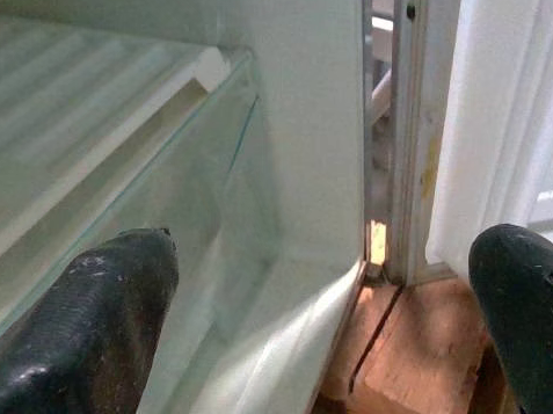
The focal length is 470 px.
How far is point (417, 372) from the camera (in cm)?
47.2
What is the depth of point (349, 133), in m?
0.38
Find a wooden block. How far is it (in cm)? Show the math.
Location: (375, 300)
Opposite edges: (329, 397), (381, 286)
Size in pixels = √((381 - 329)² + (397 - 286)²) = 123 px
Physical size ≈ 13.4 cm
Depth = focal length · physical size / size in pixels = 470 · 13.4 / 123 = 51.2 cm
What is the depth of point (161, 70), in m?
0.29
